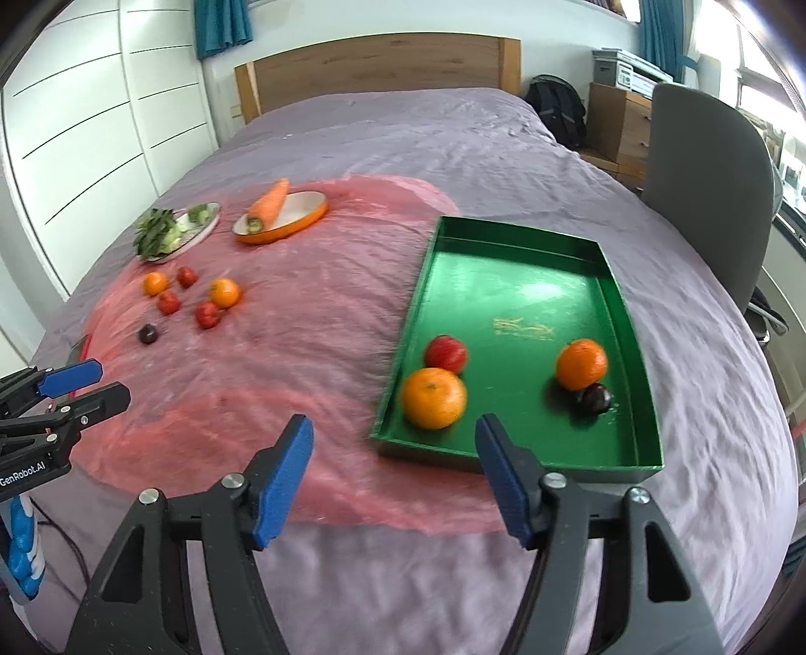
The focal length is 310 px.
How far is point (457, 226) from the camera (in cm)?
37.6
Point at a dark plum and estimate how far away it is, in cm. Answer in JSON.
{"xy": [594, 397], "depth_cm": 20.3}
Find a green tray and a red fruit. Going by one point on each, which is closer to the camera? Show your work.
Green tray: pixel (519, 298), depth ~ 31.0 cm
Red fruit: pixel (445, 353), depth ~ 23.6 cm
Comparison: 23.6 < 31.0
Closer: red fruit
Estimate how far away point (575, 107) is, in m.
1.069
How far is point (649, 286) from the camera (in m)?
0.301
